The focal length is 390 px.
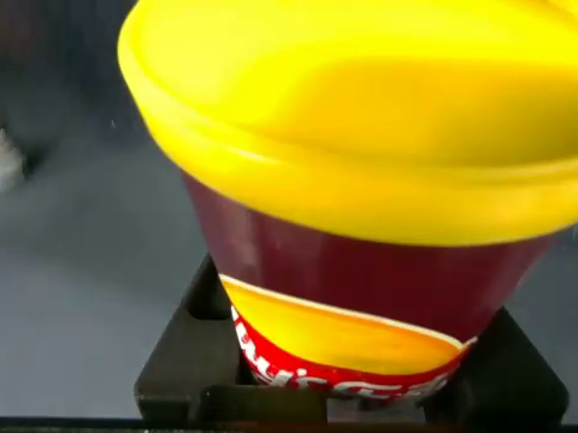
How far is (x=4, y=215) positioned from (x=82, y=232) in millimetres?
80

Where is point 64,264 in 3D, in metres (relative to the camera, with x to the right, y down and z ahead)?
(-0.179, 0.038, 0.319)

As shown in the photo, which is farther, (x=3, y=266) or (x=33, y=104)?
(x=33, y=104)

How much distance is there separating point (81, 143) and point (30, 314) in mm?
205

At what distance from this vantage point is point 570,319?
0.915 feet

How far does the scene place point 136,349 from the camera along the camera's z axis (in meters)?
0.269

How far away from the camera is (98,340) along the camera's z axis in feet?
0.898

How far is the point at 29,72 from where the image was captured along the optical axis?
41.5cm

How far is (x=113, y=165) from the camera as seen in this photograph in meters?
0.401

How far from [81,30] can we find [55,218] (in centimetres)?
17.0

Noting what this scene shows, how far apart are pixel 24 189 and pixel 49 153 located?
0.053 meters

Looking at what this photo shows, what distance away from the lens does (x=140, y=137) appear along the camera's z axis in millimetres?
422

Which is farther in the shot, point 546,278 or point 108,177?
point 108,177

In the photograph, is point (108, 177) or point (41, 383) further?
point (108, 177)

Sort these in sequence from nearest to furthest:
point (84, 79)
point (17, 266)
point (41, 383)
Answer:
1. point (41, 383)
2. point (17, 266)
3. point (84, 79)

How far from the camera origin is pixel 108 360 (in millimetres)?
264

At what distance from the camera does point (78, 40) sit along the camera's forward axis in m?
0.367

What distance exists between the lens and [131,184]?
0.381 metres

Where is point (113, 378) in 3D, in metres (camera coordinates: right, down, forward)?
(-0.112, 0.104, 0.256)

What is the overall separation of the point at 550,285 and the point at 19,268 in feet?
1.360

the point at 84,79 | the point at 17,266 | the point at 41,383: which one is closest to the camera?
the point at 41,383

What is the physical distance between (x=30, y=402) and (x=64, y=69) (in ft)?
1.017

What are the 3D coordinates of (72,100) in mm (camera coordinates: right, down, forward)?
(-229, -123, 424)
